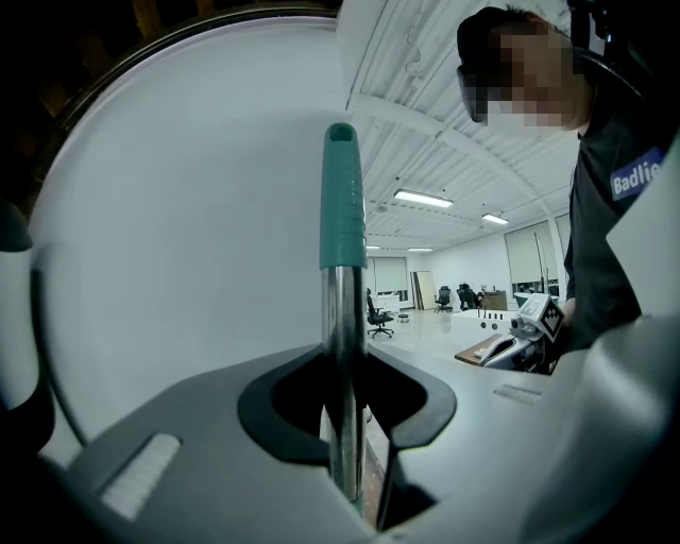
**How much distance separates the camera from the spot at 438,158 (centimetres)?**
roughly 175.6 cm

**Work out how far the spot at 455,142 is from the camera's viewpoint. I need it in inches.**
roughly 49.4 in

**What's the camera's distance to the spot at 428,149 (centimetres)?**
roughly 161.4 cm

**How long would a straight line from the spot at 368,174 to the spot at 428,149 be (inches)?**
roughly 36.3 in

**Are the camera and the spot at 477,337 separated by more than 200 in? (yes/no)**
no

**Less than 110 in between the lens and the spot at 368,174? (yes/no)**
yes

